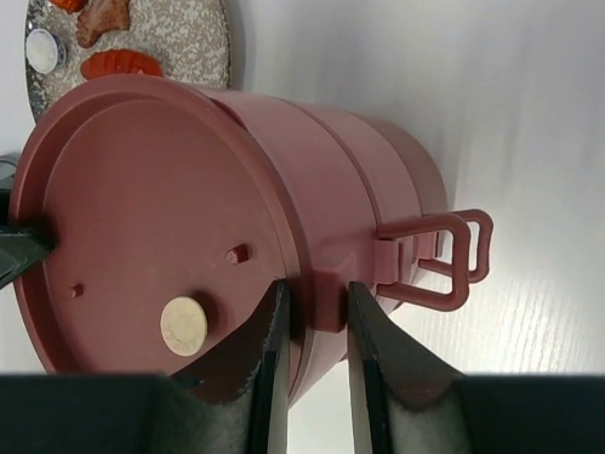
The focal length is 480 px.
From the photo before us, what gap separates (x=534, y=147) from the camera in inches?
12.27

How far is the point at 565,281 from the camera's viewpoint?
1.030ft

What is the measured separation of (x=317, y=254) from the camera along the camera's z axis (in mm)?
139

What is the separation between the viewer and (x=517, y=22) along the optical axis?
1.005ft

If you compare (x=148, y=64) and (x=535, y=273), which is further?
(x=148, y=64)

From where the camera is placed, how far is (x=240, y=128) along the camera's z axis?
0.139 meters

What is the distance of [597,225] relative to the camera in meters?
0.300

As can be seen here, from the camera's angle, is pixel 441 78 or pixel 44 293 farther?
pixel 441 78

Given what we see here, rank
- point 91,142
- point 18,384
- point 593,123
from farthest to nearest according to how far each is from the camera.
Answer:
1. point 593,123
2. point 91,142
3. point 18,384

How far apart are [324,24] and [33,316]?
0.288 m

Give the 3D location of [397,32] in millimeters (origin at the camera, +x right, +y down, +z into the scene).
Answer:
(70, -143, 345)

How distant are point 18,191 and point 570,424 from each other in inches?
8.52

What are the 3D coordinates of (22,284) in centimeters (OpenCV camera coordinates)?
(-12.1, 2.5, 21.0)

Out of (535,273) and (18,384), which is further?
(535,273)

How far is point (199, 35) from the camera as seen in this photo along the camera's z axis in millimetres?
419

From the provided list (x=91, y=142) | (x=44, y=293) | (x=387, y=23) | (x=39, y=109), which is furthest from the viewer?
(x=39, y=109)

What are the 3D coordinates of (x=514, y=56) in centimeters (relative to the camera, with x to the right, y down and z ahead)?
(14.2, -11.4, 31.0)

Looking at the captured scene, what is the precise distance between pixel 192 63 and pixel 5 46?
0.936 feet

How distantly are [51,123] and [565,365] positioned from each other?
1.116 feet

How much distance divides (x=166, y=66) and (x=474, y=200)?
30.0 cm

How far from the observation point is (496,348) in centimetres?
34.3

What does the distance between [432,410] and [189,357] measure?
0.148m

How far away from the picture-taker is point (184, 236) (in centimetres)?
16.7
